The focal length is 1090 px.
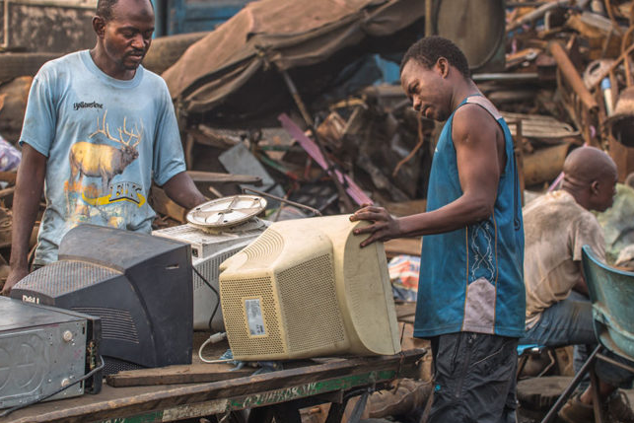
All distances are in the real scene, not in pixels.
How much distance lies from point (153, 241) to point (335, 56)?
557 cm

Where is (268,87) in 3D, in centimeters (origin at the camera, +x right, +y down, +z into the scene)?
(-40, -102, 898)

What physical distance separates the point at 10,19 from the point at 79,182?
28.3ft

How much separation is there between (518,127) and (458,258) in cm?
495

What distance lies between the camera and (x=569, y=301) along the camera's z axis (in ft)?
18.8

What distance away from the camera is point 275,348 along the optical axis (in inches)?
139

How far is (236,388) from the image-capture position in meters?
3.29

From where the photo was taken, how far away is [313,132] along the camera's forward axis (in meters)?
9.02

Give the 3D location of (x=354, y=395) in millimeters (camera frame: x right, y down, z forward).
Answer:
(132, 650, 3861)

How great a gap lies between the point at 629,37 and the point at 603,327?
5.35 meters

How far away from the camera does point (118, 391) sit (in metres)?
3.22

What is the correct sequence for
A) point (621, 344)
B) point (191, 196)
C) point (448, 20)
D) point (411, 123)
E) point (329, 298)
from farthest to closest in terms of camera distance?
point (411, 123) > point (448, 20) > point (621, 344) > point (191, 196) > point (329, 298)

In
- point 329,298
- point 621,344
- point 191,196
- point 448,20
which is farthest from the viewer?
point 448,20

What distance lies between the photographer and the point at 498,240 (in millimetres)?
3767

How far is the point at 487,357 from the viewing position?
148 inches

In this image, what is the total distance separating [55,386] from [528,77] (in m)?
7.98

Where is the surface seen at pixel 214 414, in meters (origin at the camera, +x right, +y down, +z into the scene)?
(-0.32, 0.63, 3.38)

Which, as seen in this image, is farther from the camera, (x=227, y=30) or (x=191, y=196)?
(x=227, y=30)

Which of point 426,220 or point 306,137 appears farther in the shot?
point 306,137

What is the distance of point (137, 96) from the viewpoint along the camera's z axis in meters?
4.17

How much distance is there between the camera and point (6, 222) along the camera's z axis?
6152mm

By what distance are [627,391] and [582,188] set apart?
2.22 meters

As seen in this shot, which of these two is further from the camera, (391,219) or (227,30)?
(227,30)
